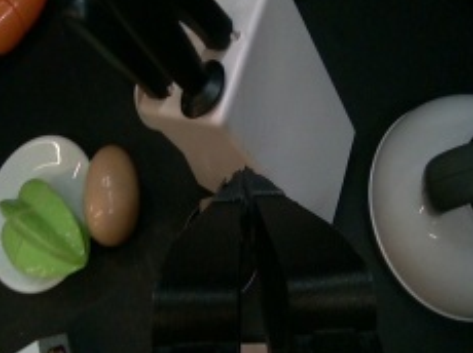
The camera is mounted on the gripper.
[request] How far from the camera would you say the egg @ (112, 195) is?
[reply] 22.3 centimetres.
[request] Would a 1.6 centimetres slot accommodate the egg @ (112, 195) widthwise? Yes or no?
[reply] No.
